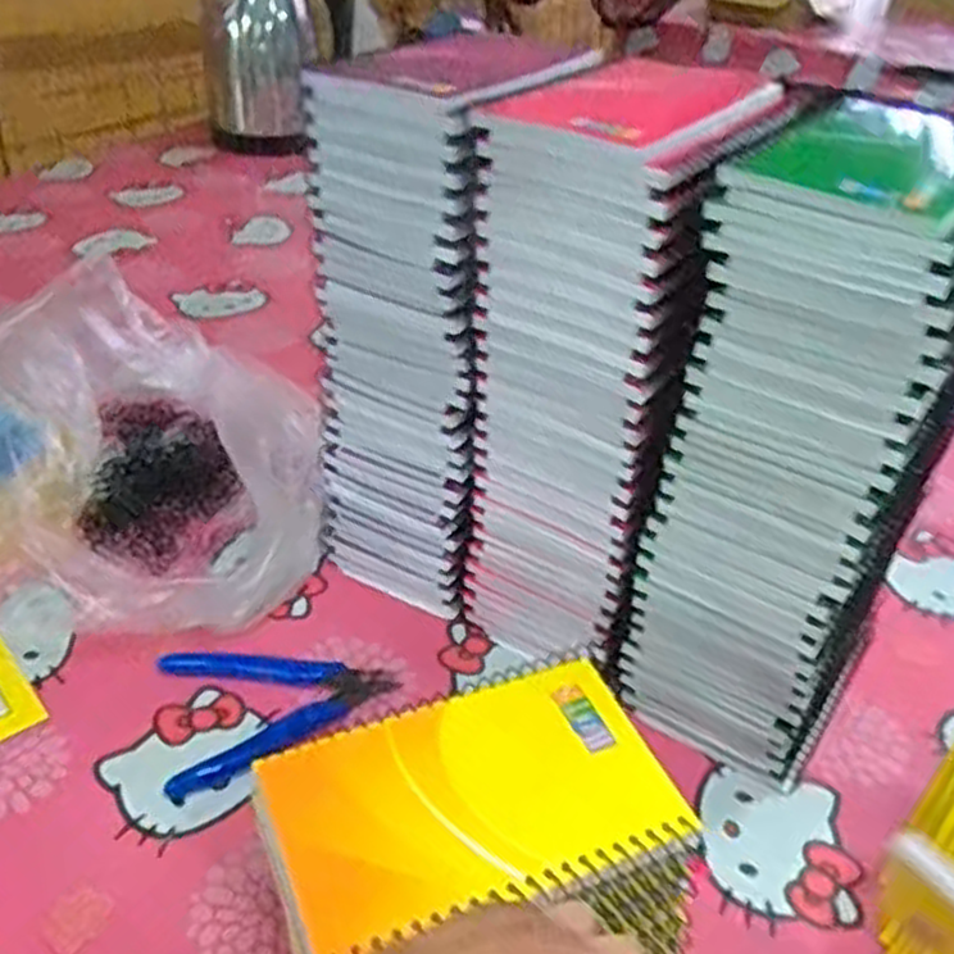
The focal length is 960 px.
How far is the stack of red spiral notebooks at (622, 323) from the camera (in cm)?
49.0
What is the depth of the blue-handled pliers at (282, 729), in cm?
50.3
